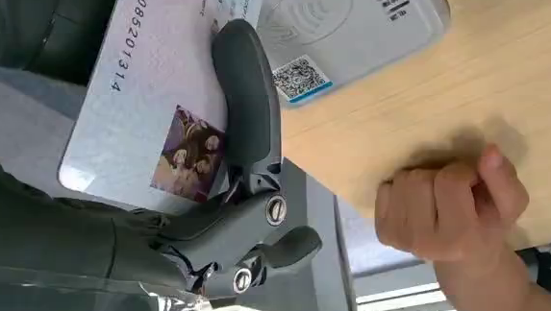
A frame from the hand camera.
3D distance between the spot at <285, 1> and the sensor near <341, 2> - 0.8 inches.
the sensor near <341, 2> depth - 5.6 inches.
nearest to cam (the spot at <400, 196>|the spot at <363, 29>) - The spot at <363, 29>.
